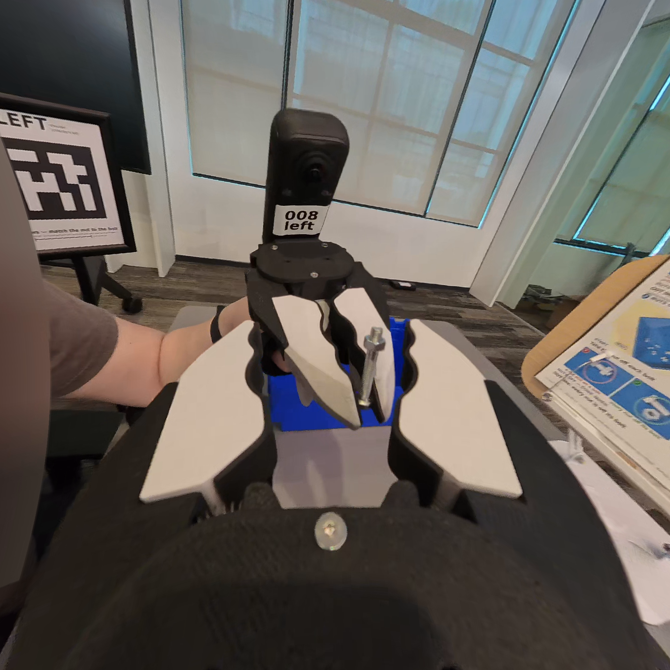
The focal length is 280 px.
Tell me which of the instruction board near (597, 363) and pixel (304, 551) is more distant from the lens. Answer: The instruction board near (597, 363) is the more distant one.
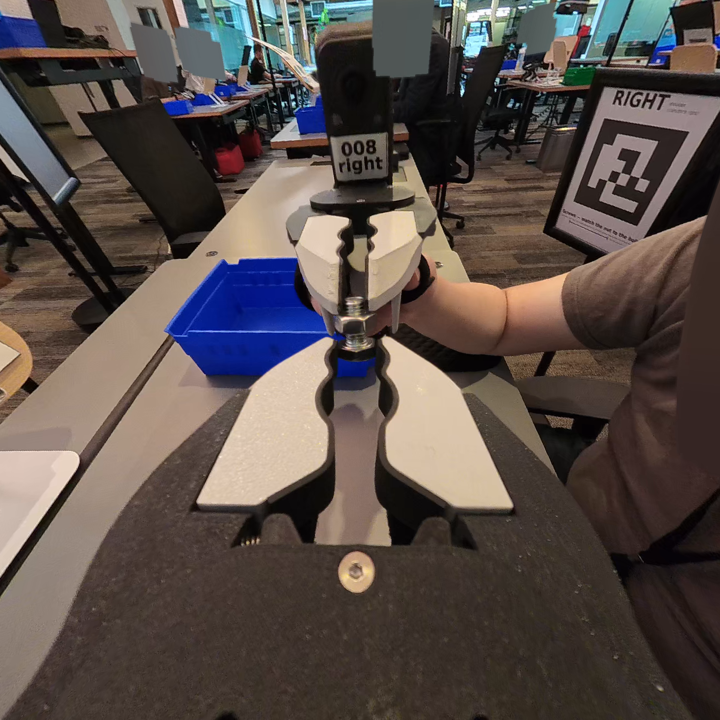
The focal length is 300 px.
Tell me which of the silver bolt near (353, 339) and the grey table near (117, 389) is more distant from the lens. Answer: The grey table is the more distant one.
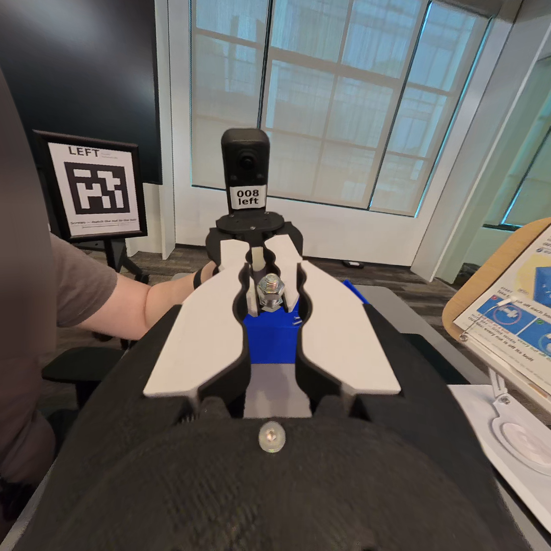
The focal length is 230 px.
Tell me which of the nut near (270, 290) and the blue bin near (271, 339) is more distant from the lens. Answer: The blue bin is the more distant one.
